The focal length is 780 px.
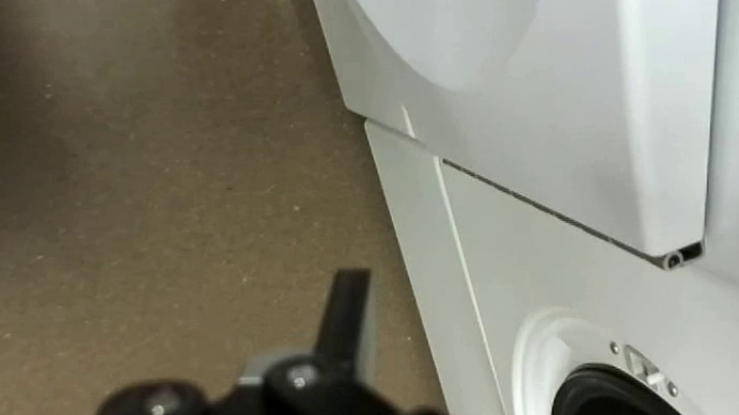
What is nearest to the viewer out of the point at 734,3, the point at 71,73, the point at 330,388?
the point at 330,388

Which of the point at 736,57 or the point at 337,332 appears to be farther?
the point at 736,57

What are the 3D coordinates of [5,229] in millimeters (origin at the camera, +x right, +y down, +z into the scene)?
(-368, 23, 835)

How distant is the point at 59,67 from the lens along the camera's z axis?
81.6cm

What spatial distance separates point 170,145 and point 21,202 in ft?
0.512

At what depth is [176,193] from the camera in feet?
2.848

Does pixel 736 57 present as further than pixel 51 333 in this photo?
No

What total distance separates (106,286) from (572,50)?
70.9cm

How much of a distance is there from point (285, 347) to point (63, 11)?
0.432 meters

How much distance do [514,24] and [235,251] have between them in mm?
635

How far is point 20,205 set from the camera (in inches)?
32.80

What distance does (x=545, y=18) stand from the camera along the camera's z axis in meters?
0.283

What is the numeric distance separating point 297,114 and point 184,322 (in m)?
0.266

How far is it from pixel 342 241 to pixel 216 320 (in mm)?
168

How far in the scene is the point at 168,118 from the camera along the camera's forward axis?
85.1cm

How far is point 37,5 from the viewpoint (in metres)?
0.800

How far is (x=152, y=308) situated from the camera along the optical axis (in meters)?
0.886

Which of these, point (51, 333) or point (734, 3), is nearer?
point (734, 3)

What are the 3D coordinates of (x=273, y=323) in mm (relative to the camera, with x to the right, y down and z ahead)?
(-110, 136, 925)

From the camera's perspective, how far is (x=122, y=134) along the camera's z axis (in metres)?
0.843

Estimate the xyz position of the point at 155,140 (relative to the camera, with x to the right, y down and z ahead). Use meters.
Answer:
(-0.224, -0.071, 0.852)

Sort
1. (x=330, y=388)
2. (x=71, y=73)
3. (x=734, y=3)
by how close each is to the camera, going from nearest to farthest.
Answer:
1. (x=330, y=388)
2. (x=734, y=3)
3. (x=71, y=73)

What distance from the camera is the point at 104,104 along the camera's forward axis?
0.833 m
